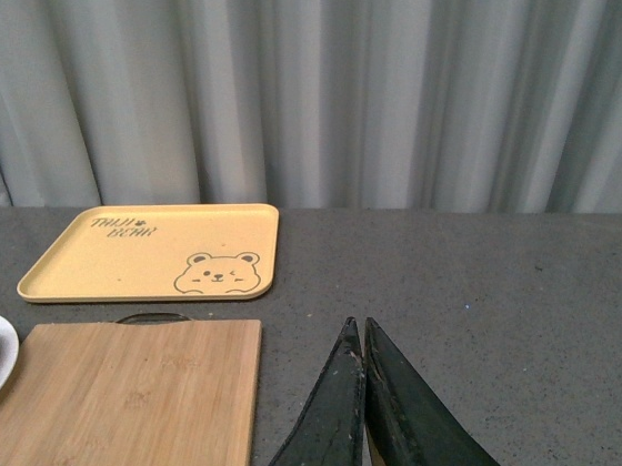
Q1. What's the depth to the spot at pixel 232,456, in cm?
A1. 34.1 cm from the camera.

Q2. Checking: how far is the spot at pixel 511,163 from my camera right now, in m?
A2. 0.717 m or so.

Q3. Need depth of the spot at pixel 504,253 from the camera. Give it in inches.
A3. Its depth is about 24.2 in.

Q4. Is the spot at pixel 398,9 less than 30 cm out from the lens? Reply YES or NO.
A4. NO

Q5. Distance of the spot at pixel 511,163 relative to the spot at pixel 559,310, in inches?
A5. Approximately 11.6 in.

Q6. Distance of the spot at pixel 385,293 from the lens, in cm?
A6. Its depth is about 53.7 cm.

